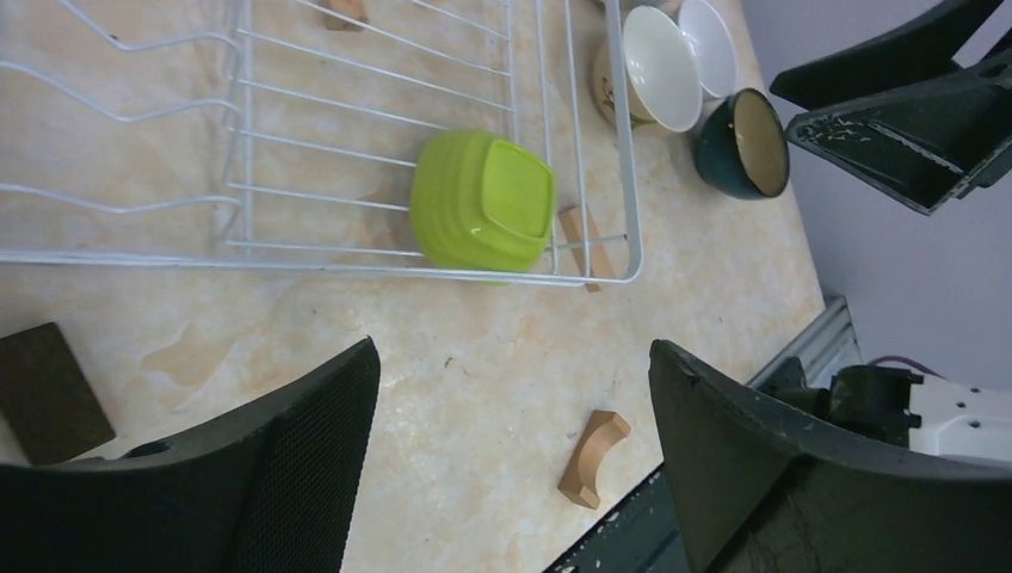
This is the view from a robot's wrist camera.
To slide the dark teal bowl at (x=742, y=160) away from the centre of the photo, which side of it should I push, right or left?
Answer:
left
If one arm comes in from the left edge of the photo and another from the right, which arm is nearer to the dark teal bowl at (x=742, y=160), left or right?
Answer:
right
